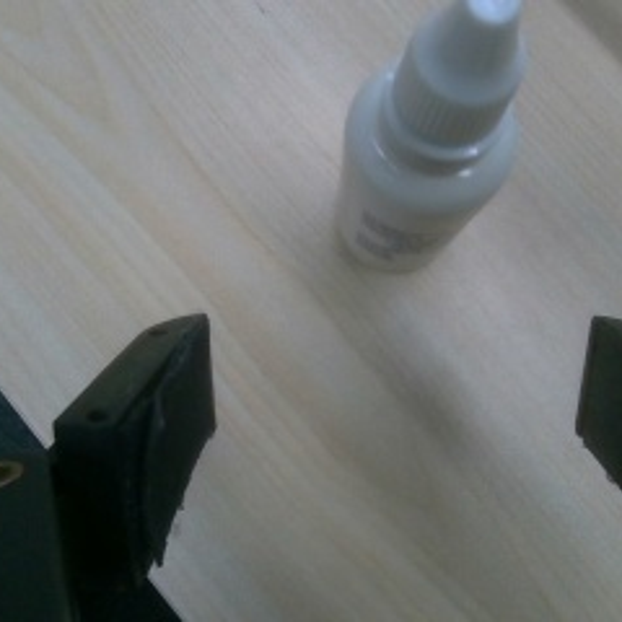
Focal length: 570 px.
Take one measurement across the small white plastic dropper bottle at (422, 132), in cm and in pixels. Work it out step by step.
Real size ≈ 2.8 cm
Opposite edges: (345, 124), (513, 142)
Apparent size = sqrt((513 - 345)^2 + (142 - 124)^2) = 169 px
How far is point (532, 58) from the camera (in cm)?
15.4
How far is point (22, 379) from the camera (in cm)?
13.5
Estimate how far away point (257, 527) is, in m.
0.134
